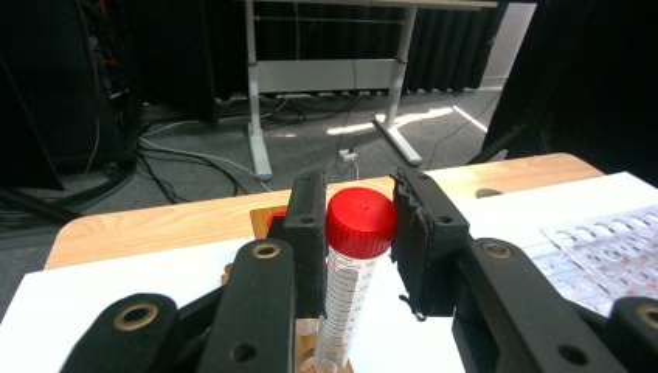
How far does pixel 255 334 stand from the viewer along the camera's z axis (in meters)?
0.05

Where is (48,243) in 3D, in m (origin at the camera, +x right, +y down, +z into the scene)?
(-0.920, 0.183, 1.098)

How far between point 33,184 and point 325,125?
4.258ft

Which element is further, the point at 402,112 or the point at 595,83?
the point at 402,112

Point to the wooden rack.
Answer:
(267, 216)

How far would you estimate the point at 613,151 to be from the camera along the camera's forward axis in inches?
44.45

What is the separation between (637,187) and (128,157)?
5.150 feet

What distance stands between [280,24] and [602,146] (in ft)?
4.90

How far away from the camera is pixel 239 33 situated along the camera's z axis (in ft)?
6.11

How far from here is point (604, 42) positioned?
3.767ft

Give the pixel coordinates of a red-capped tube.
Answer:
(353,272)

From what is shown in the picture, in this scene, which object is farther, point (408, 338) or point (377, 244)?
point (408, 338)

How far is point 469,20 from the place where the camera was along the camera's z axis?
217.3cm

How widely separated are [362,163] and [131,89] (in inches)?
45.82

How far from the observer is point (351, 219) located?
3.50 inches

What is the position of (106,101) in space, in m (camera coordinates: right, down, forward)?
(-0.790, -0.304, 1.188)

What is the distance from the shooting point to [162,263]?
327 millimetres

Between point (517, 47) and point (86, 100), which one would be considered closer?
point (86, 100)

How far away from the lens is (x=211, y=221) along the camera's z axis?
0.41 metres
